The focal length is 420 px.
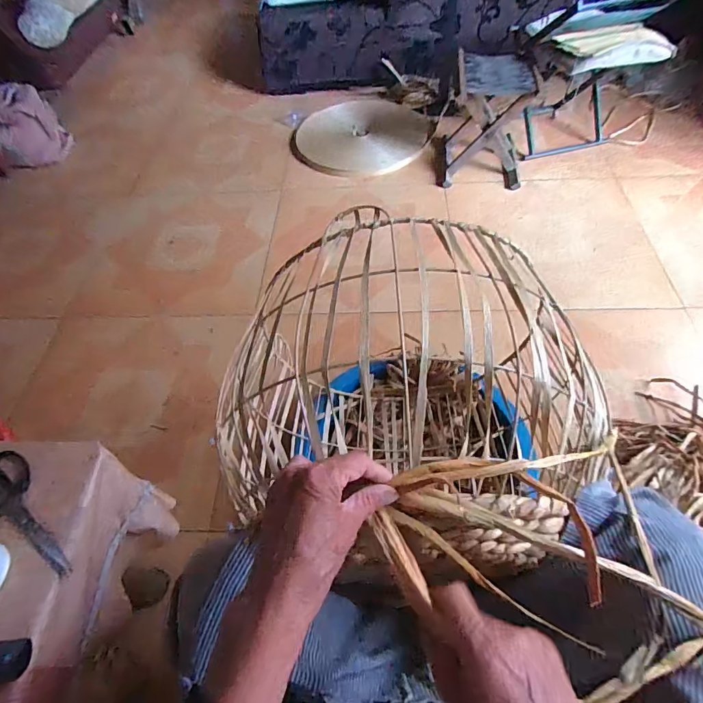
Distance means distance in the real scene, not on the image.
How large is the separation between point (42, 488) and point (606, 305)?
1300 mm

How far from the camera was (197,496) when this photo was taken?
3.119ft

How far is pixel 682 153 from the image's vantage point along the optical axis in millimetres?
1594

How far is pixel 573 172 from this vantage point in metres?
1.482

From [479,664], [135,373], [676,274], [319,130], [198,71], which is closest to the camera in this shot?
[479,664]

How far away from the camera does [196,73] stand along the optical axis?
210.9cm

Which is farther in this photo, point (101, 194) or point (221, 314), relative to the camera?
point (101, 194)

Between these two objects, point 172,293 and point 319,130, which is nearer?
point 172,293

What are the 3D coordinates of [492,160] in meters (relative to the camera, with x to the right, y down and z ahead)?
(0.507, -0.686, 1.518)

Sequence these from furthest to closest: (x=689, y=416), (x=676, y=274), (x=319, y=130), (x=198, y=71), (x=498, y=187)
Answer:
(x=198, y=71) > (x=319, y=130) > (x=498, y=187) > (x=676, y=274) > (x=689, y=416)

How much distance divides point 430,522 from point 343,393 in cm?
55.2

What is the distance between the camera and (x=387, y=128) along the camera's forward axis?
1.721 m

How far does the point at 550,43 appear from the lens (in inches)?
49.75

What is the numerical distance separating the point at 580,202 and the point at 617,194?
121 millimetres

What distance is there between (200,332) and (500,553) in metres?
1.015

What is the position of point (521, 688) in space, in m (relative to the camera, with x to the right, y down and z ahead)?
(0.110, 0.218, 0.274)

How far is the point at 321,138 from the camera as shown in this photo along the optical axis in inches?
65.59

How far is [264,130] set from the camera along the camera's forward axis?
1.778 m

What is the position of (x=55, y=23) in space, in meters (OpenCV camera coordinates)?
(-1.165, -1.289, 1.663)

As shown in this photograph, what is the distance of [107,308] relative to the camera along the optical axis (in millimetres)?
1192

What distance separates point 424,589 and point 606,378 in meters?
0.912

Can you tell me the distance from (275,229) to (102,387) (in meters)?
0.705

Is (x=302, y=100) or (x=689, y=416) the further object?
(x=302, y=100)
